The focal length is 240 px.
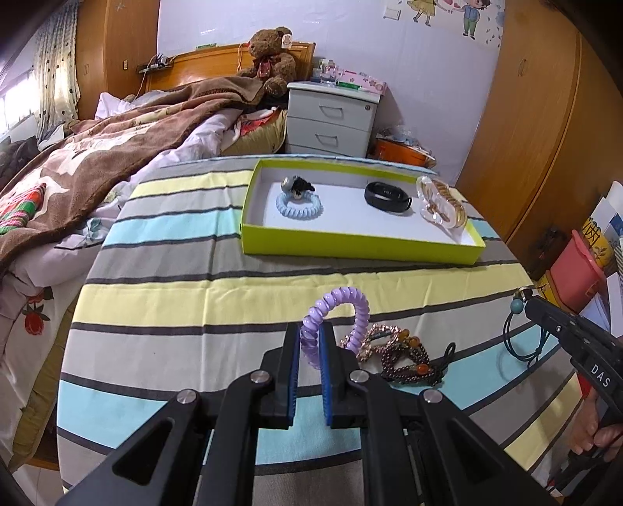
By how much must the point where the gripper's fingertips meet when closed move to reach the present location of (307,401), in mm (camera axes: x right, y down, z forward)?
(0, 54, 12)

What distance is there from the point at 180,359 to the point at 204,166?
1.041 feet

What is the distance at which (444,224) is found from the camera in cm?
28.3

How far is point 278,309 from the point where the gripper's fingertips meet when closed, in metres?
0.062

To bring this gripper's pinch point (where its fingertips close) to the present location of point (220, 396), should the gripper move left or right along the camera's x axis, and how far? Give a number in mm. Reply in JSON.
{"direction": "left", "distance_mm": 28}

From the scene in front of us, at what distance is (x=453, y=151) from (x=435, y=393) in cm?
160.8

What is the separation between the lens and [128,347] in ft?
0.470

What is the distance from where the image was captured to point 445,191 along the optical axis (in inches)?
11.05

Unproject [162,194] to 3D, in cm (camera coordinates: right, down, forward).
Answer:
(-20.7, -10.4, 28.2)

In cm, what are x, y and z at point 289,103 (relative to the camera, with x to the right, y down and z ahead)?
(-8.5, -73.5, 88.5)

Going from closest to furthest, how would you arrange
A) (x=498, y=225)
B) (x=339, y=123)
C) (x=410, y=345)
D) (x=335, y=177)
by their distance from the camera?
1. (x=410, y=345)
2. (x=335, y=177)
3. (x=498, y=225)
4. (x=339, y=123)

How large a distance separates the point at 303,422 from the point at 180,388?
87mm

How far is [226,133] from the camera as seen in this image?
73.2cm

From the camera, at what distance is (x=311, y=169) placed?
313 mm

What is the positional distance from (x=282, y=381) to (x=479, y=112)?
1.665 metres

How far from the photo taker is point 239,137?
77.7cm

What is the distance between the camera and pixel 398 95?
1057 millimetres

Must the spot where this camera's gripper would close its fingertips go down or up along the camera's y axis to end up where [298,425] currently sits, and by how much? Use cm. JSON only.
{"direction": "down", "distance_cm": 6.6}

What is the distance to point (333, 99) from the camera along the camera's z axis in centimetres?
83.2

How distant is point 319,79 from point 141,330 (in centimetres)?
131.0

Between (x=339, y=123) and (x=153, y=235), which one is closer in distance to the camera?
(x=153, y=235)

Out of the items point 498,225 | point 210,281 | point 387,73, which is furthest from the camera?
point 387,73

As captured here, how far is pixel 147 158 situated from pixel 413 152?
121.5 centimetres

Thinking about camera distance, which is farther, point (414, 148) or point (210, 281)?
point (414, 148)

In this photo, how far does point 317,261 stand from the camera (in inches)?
8.97

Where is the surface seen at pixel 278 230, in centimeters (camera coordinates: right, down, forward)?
(-2.5, -3.2, 20.1)

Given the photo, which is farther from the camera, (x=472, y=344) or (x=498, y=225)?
(x=498, y=225)
